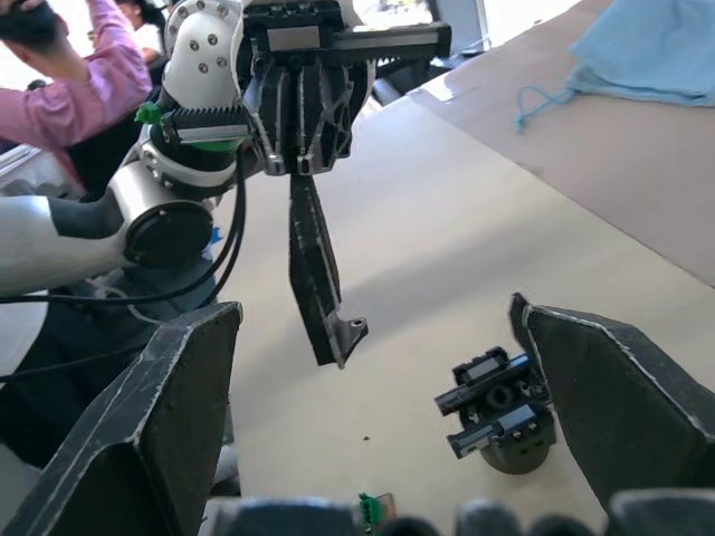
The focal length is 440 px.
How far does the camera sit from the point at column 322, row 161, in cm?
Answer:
Around 16.0 cm.
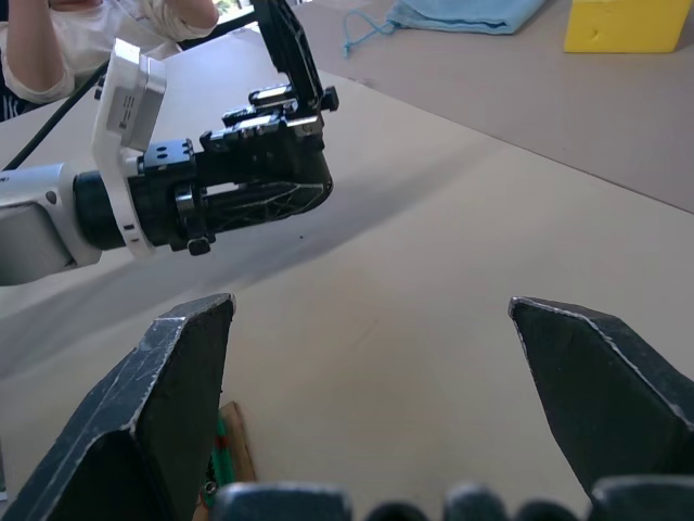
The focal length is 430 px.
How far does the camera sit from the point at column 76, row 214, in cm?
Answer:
Around 23.6 cm.
